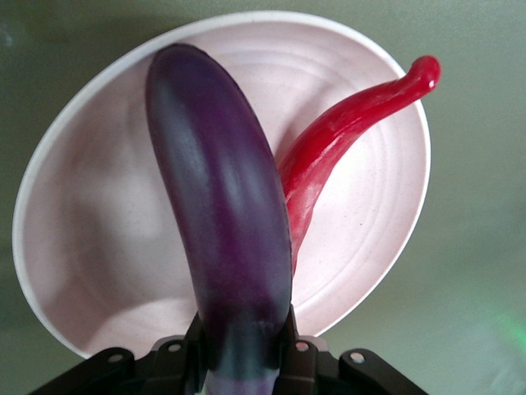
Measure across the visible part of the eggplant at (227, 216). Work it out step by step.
Real size ≈ 3.7 cm
Opposite edges: (178, 228), (285, 204)
Apparent size = sqrt((285 - 178)^2 + (228 - 204)^2) = 110 px
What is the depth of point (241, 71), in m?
0.131
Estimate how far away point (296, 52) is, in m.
0.132
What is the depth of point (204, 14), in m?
0.121
